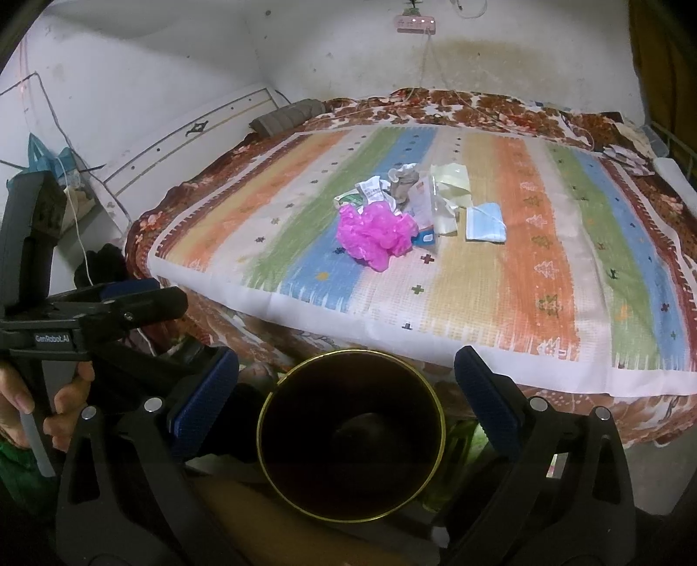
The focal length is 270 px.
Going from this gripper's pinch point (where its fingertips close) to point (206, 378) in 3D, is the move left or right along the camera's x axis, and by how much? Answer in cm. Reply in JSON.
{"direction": "left", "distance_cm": 5.1}

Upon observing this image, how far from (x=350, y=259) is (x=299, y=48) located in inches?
56.51

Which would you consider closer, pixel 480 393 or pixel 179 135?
pixel 480 393

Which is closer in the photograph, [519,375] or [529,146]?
[519,375]

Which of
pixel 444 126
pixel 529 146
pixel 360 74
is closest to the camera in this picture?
pixel 529 146

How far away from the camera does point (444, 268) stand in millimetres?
360

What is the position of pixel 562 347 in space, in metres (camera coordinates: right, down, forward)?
(0.265, 0.089, 0.239)

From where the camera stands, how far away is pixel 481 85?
88.6 centimetres

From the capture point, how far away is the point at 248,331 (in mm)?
534

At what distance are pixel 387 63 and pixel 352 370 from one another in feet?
4.454

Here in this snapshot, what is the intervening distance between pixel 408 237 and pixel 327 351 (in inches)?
8.41

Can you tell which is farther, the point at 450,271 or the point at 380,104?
the point at 380,104

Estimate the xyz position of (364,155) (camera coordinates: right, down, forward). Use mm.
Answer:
(54, -354, 733)

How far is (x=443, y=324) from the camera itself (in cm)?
30.8

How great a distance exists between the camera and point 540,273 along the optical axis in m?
0.318

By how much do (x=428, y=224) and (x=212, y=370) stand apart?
0.345 m

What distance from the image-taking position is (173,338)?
0.772m

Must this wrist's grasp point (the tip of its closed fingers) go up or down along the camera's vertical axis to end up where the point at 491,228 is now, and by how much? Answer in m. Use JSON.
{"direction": "up", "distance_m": 0.111}

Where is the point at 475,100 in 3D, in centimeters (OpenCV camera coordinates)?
(57.4, -77.3, 89.4)

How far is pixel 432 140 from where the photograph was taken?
2.406 feet

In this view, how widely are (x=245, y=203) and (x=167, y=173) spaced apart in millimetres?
626

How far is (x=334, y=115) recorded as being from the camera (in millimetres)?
1141

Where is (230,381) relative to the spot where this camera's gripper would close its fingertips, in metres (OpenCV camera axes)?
(-0.048, 0.007, -0.033)

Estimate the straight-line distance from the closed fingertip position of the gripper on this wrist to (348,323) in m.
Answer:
0.230

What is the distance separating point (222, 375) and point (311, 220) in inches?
18.08

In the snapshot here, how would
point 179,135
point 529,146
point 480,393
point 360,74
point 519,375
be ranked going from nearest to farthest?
point 480,393 < point 519,375 < point 529,146 < point 179,135 < point 360,74

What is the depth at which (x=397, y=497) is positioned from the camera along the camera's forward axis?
244 millimetres
